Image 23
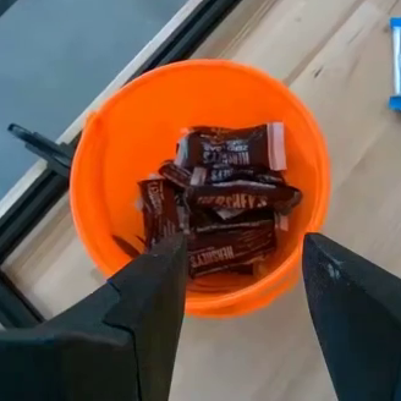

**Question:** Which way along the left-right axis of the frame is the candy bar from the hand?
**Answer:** Left

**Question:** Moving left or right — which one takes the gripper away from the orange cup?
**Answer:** Right

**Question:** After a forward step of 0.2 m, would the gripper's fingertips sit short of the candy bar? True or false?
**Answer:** False

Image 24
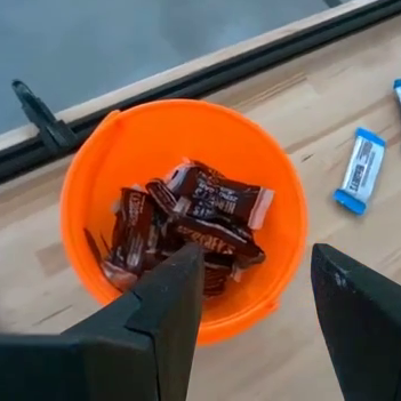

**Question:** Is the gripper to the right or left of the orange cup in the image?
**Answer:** Right

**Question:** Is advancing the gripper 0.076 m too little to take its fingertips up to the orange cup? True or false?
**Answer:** True

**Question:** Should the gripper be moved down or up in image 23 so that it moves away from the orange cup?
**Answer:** Down

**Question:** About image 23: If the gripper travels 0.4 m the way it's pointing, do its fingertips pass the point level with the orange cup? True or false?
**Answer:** True

